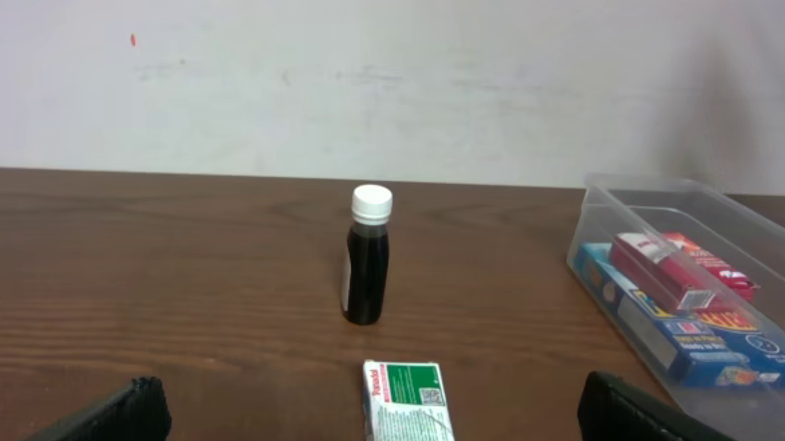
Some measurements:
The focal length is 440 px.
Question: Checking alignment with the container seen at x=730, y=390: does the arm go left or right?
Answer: Right.

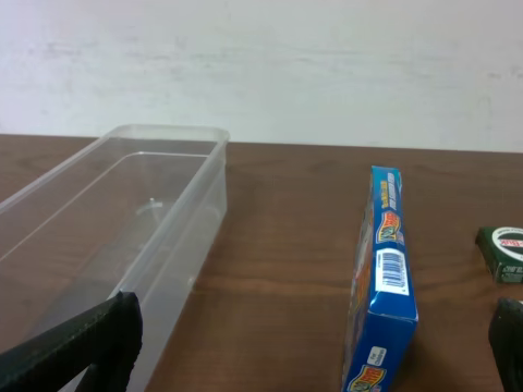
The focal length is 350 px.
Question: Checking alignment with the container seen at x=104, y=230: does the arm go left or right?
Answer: Left.

